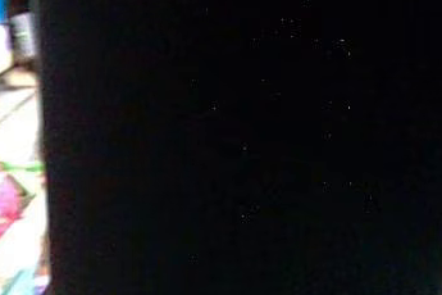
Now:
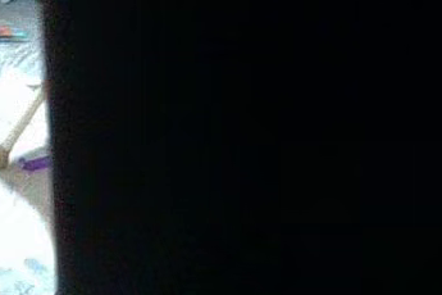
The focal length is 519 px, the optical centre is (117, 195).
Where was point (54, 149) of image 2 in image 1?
on the gripper
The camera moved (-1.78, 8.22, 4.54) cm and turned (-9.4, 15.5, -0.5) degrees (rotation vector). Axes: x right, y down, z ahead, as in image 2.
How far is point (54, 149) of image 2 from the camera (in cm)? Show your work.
In image 1: it moves with the camera, so can't triangulate
Depth by eye ≈ 5.9 cm
